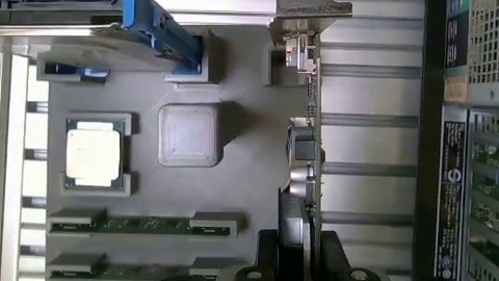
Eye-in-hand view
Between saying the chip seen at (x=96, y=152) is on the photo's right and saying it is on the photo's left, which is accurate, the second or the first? The second
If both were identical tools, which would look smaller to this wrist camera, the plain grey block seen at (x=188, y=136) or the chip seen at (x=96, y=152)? The chip
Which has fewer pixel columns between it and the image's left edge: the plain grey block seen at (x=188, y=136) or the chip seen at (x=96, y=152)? The chip
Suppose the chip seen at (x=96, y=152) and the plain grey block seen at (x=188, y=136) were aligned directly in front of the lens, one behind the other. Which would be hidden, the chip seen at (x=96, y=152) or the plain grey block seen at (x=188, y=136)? The chip
